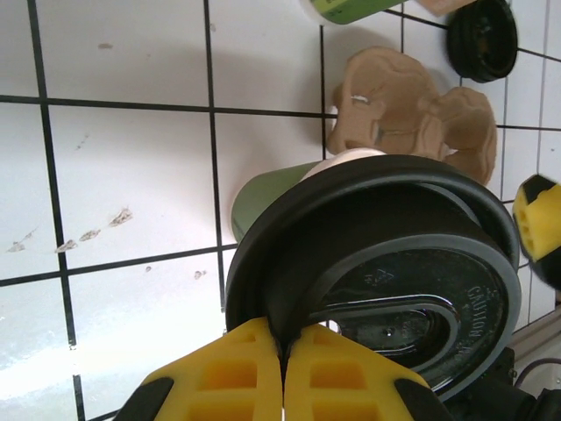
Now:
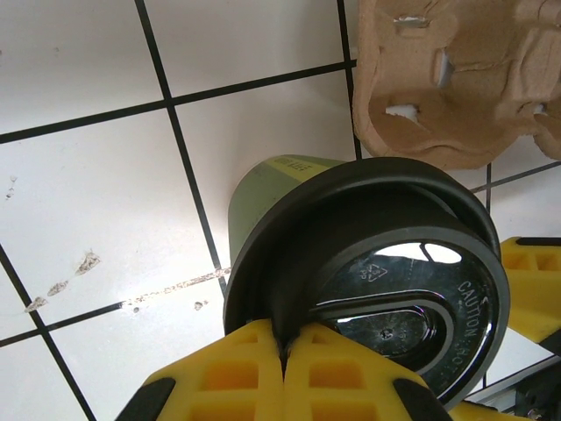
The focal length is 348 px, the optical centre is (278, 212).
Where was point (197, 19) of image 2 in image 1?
[240, 63]
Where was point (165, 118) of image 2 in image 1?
[206, 120]
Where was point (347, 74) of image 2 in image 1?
[322, 122]
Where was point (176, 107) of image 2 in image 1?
[215, 114]
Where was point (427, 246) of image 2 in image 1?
moved
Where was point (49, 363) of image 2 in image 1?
[57, 309]
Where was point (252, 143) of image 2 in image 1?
[259, 152]
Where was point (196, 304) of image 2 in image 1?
[196, 273]
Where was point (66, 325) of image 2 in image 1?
[85, 273]
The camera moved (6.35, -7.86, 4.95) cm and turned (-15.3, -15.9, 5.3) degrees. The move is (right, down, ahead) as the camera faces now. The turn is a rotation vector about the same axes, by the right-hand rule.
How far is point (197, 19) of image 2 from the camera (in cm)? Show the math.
Match in image 1: (240, 63)
Lens distortion: small
Without the rotation = (240, 63) rotated by (15.3, 15.9, -5.3) degrees = (319, -65)
Shift in x = 319 - 197 = 122 px
Pixels from centre = 319 - 278 = 41 px
Depth = (focal length * move right - pixels from centre * move ahead) / shift = (348 * 6.35 - 41 * 4.95) / 122 = (2209.8 - 202.95) / 122 = 2006.85 / 122 = 16.4 cm
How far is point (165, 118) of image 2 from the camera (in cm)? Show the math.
Match in image 1: (206, 120)
Lens distortion: small
Without the rotation = (206, 120) rotated by (15.3, 15.9, -5.3) degrees = (288, 17)
Shift in x = 288 - 165 = 123 px
Pixels from centre = 288 - 278 = 10 px
Depth = (focal length * move right - pixels from centre * move ahead) / shift = (348 * 6.35 - 10 * 4.95) / 123 = (2209.8 - 49.5) / 123 = 2160.3 / 123 = 17.6 cm
